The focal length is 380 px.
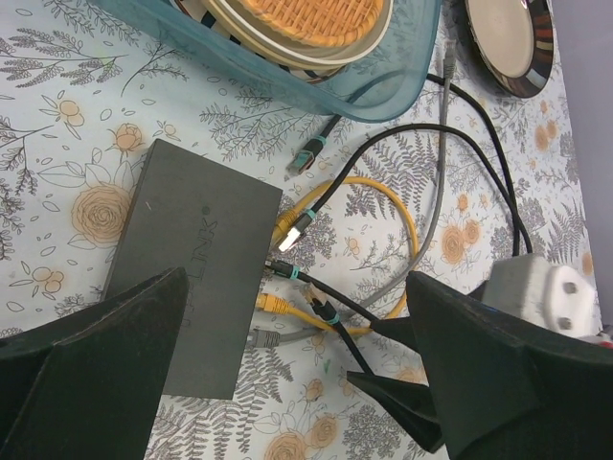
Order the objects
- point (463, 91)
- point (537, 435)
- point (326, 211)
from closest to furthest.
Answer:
point (537, 435) → point (326, 211) → point (463, 91)

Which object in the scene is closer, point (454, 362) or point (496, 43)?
point (454, 362)

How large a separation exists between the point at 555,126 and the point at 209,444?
66.3cm

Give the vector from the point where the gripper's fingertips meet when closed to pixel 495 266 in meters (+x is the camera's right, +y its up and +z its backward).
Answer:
(0.105, 0.000, -0.048)

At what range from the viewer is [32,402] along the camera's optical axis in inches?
2.52

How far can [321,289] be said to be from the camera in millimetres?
322

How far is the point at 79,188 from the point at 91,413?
0.198 metres

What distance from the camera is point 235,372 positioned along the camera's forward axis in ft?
0.867

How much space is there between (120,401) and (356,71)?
14.22 inches

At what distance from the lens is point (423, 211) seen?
417 millimetres

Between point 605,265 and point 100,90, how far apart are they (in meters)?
0.804

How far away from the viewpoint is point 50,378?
0.225 feet

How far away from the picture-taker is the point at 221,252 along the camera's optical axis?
10.36 inches

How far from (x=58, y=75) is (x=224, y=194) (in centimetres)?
12.9

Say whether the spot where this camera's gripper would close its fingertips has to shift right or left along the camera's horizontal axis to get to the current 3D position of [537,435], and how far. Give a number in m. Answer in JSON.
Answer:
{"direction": "right", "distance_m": 0.046}

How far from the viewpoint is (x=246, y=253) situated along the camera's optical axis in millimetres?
273

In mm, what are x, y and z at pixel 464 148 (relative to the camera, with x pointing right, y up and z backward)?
(205, 106, -463)

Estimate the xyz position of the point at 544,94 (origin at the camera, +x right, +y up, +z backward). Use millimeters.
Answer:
(388, 219, -586)

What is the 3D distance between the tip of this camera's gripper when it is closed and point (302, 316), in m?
0.173

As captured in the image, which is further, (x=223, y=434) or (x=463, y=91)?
(x=463, y=91)

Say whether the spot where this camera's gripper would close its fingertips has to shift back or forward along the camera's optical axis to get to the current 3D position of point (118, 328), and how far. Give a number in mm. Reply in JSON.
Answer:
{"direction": "back", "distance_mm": 55}

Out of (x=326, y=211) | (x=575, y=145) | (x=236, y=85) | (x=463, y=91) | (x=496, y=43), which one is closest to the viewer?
(x=236, y=85)

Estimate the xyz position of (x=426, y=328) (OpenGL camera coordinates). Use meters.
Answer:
(0.043, -0.032, -0.127)

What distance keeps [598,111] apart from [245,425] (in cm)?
73.3

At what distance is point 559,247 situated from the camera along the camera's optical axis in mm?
582

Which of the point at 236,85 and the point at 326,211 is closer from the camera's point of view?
the point at 236,85

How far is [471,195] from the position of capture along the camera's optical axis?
1.527 feet
